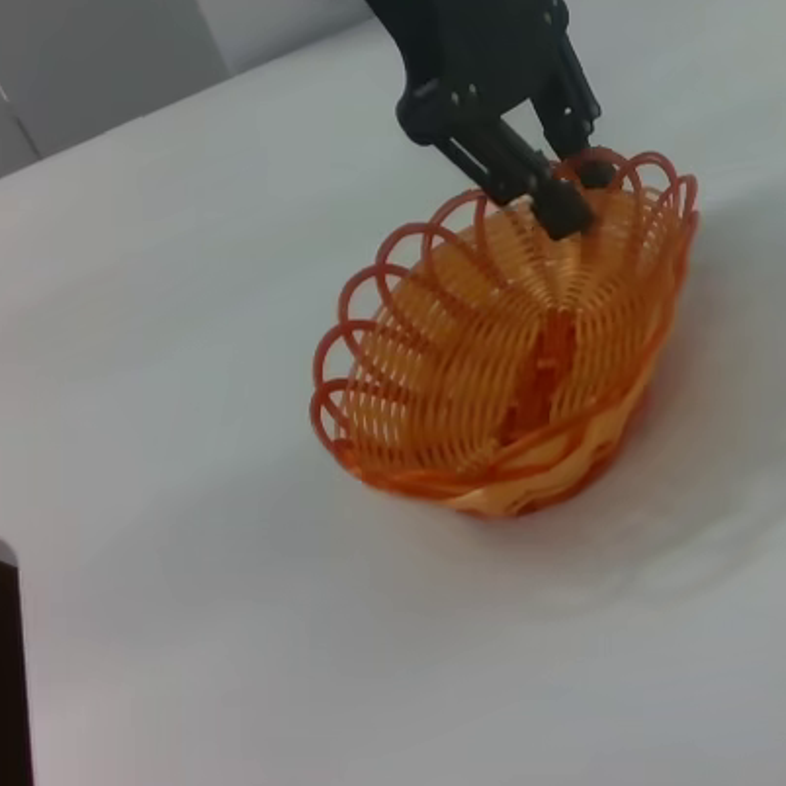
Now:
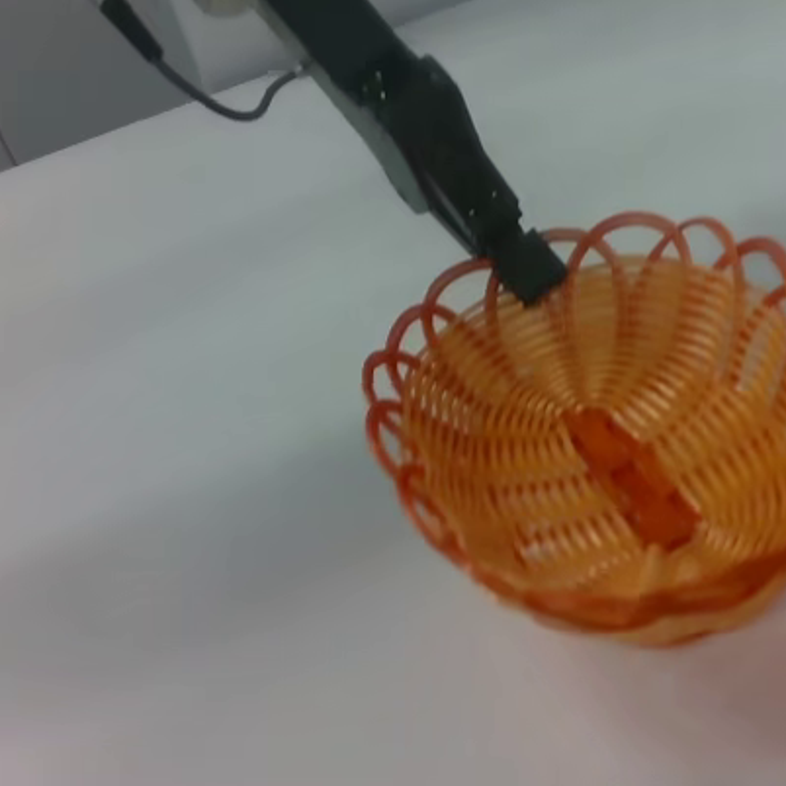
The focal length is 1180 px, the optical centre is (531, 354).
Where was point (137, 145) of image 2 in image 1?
[160, 131]
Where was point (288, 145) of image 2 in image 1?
[309, 122]
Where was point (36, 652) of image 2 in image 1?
[89, 615]
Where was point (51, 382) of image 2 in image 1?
[89, 361]
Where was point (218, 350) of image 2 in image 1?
[251, 321]
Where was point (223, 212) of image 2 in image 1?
[249, 189]
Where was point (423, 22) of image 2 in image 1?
out of view
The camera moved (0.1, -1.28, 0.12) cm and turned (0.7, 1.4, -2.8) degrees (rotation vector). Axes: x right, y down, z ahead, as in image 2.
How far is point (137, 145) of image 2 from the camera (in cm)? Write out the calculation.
In image 1: (160, 131)
Lens distortion: small
With the camera's turn undone = (160, 131) rotated by (-0.7, -1.4, 2.8) degrees = (140, 126)
Shift in y = 126 - 145 = -19 px
Pixels from centre = 126 - 354 = -228 px
Depth = (focal length * move down - pixels from centre * move ahead) / shift = (1180 * (-1.28) - (-228) * 0.12) / (-19) = (-1510.4 - (-27.36)) / (-19) = -1483.04 / (-19) = 78.1 cm
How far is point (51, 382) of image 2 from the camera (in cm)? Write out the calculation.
In image 1: (89, 361)
Lens distortion: small
With the camera's turn undone = (89, 361) rotated by (-0.7, -1.4, 2.8) degrees = (56, 353)
Shift in y = 353 - 382 = -29 px
Pixels from centre = 353 - 354 = -1 px
Depth = (focal length * move down - pixels from centre * move ahead) / shift = (1180 * (-1.28) - (-1) * 0.12) / (-29) = (-1510.4 - (-0.12)) / (-29) = -1510.28 / (-29) = 52.1 cm
